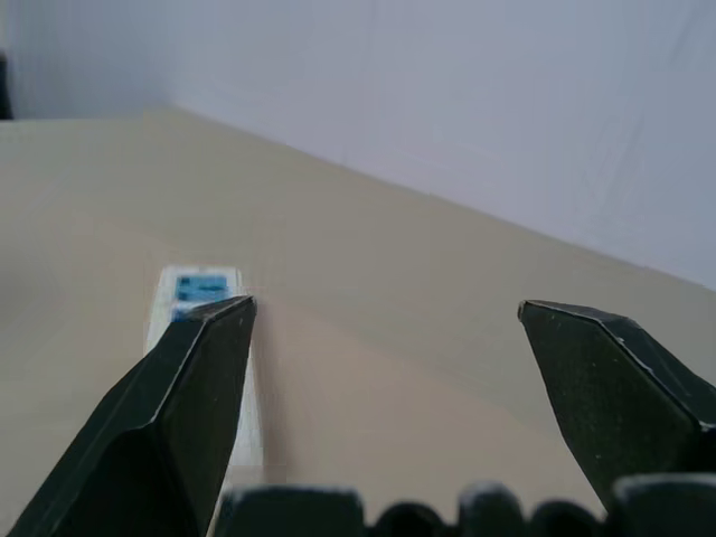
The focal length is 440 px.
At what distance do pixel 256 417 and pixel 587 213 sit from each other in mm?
492

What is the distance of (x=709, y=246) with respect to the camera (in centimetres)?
50.6

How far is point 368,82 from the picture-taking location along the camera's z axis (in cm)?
66.7

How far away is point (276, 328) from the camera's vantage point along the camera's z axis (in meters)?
0.34

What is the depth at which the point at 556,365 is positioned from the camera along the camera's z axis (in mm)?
88

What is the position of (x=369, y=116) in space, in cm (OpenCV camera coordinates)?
(2.8, -23.3, 68.0)

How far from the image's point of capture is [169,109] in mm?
920

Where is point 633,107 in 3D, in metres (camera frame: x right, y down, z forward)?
(0.325, -0.185, 0.504)

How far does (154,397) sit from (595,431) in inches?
2.82

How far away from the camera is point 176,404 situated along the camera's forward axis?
0.06 m

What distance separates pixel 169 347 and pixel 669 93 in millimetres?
600

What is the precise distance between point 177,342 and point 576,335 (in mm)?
70

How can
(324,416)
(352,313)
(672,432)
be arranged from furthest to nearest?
1. (352,313)
2. (324,416)
3. (672,432)

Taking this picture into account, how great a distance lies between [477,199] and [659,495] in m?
0.60

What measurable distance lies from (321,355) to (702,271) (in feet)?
1.57

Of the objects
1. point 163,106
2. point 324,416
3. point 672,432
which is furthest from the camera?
point 163,106

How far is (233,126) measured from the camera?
0.84 metres

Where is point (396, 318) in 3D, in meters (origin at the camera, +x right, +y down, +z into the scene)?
(0.039, 0.044, 0.388)

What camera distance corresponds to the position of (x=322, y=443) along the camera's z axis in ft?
0.81

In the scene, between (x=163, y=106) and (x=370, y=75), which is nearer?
(x=370, y=75)

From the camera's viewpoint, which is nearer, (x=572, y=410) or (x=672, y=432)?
(x=672, y=432)

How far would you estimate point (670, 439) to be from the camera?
0.06 metres

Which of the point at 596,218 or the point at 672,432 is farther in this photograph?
the point at 596,218
